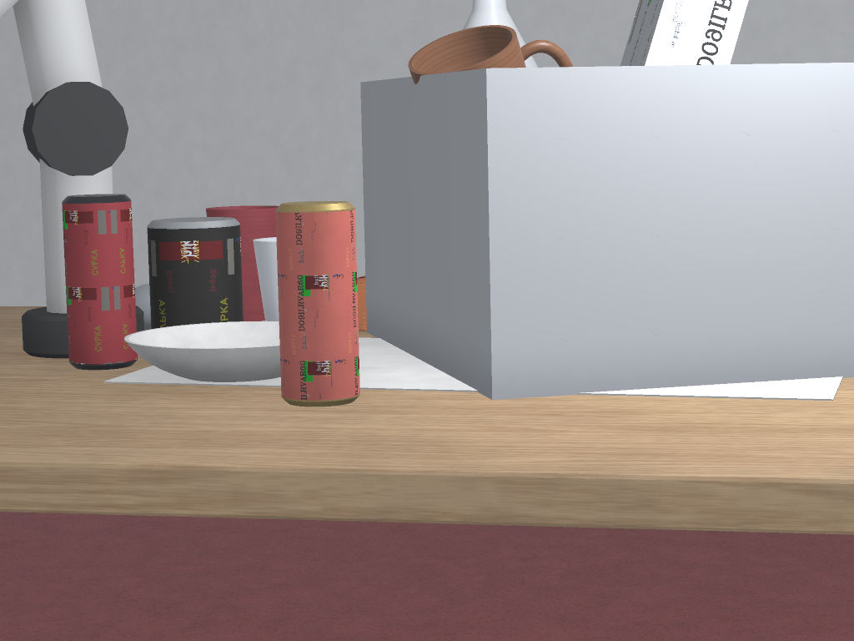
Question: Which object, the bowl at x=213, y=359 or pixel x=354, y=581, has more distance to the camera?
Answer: pixel x=354, y=581

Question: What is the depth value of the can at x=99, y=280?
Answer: Looks like 1.36 metres.

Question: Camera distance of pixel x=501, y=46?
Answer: 1.38 metres.

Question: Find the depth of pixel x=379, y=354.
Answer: Roughly 1.42 metres from the viewpoint.

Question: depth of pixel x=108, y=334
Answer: Looks like 1.36 metres.

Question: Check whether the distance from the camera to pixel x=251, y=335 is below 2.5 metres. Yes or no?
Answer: Yes

